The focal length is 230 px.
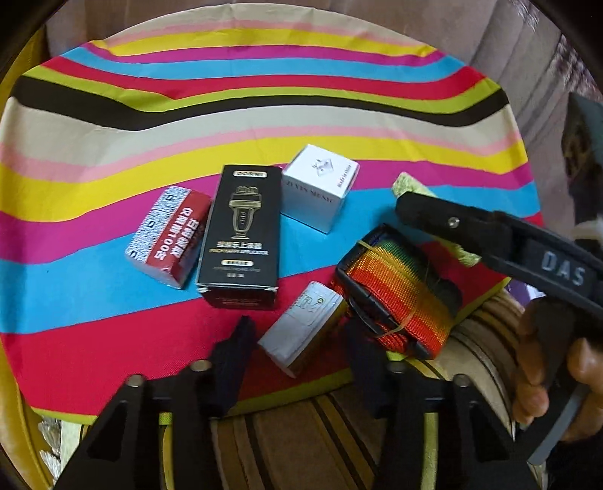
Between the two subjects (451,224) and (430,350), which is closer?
(451,224)

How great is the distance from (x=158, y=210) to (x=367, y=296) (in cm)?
13.4

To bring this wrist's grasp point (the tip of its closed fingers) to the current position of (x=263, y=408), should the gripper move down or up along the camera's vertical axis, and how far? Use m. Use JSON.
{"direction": "down", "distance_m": 0.045}

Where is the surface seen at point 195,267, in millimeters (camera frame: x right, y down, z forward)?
(-67, 5, 142)

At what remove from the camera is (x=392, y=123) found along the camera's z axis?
285 mm

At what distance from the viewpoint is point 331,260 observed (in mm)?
160

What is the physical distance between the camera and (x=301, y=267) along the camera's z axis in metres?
0.154

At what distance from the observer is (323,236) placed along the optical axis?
0.168 meters

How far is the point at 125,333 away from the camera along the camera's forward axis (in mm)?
114

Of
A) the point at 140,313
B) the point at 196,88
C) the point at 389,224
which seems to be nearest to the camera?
the point at 140,313

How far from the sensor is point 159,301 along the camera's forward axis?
0.128m

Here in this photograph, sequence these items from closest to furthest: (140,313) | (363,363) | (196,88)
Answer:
(363,363) → (140,313) → (196,88)

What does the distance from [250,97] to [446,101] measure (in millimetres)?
440

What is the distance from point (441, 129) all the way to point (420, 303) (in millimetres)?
400

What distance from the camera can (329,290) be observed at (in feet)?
0.390

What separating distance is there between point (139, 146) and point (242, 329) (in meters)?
0.242

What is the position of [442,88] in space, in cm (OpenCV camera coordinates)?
(34.6, -41.0, 35.8)

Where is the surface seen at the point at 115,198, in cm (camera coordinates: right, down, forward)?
(-16.6, -5.7, 15.9)

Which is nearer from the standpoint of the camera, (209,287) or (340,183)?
(209,287)

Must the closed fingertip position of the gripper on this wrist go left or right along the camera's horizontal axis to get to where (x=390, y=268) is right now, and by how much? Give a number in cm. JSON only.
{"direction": "right", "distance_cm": 5.3}

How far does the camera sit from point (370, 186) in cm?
20.2

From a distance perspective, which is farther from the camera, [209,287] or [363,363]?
[209,287]

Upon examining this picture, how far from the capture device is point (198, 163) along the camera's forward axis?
18.9cm

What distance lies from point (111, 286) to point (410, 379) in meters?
0.183

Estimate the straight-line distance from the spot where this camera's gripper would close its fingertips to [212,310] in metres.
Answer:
0.052

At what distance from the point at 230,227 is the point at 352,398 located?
112mm

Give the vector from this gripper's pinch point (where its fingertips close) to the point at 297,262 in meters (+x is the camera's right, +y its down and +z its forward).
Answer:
(0.000, -0.033, 0.025)
